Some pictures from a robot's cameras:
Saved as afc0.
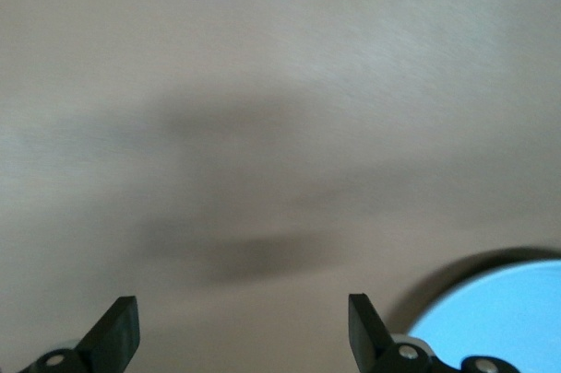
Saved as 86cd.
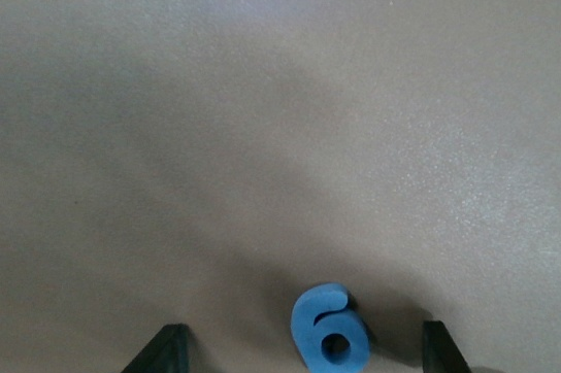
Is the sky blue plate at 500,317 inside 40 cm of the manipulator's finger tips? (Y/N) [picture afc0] Y
